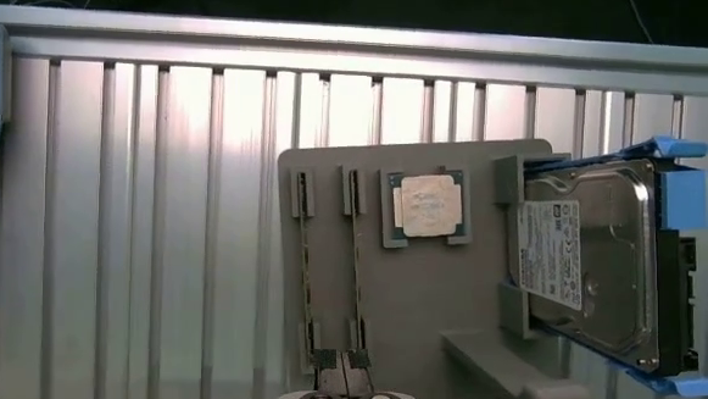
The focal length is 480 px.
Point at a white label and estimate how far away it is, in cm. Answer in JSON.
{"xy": [550, 225], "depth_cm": 29.3}
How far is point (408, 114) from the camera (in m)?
0.36
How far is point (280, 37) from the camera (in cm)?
35.7
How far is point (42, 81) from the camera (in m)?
0.35
